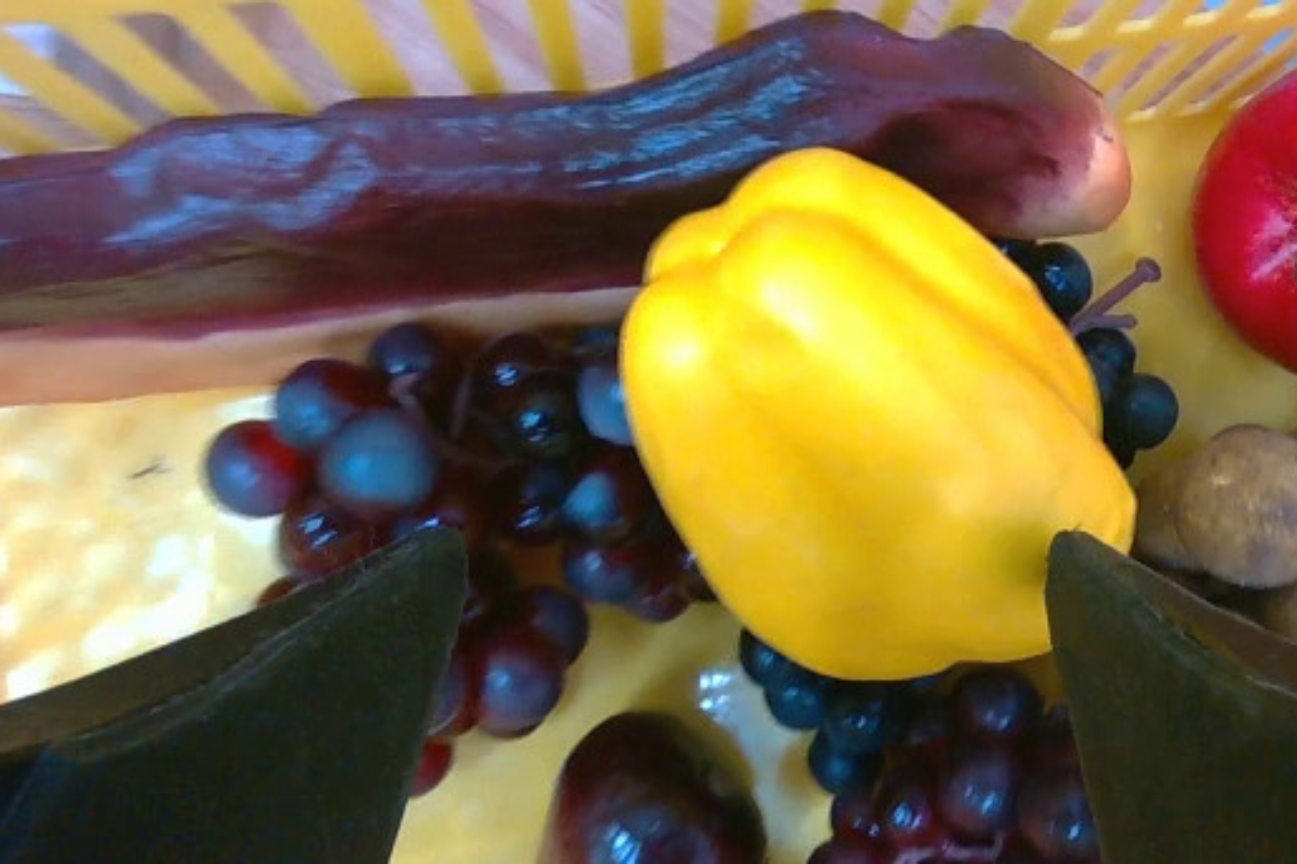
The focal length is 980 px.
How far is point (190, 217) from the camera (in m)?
0.16
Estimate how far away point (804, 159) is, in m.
0.15
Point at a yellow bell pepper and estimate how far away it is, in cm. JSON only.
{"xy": [865, 414], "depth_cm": 14.2}
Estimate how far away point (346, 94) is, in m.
0.16
